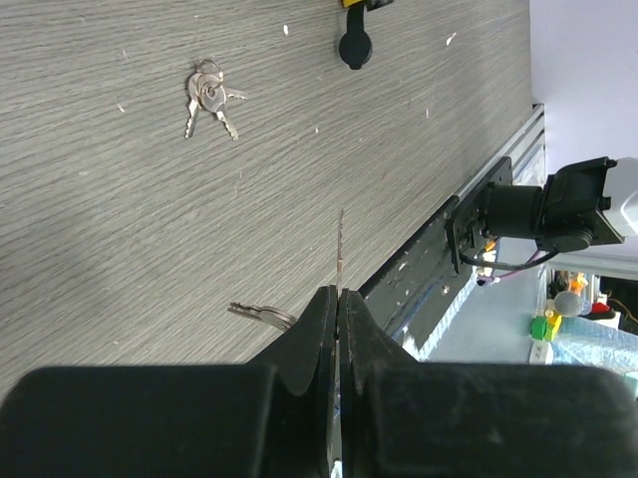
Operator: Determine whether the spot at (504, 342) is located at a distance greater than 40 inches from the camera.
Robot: no
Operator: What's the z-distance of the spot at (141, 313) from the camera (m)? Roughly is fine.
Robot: 0.20 meters
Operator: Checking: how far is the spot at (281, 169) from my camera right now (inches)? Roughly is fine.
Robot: 10 inches
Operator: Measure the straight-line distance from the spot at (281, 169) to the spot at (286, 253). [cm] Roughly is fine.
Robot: 5 centimeters
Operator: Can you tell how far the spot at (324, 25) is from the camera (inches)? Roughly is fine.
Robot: 11 inches
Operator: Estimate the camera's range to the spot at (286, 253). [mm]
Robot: 275 millimeters
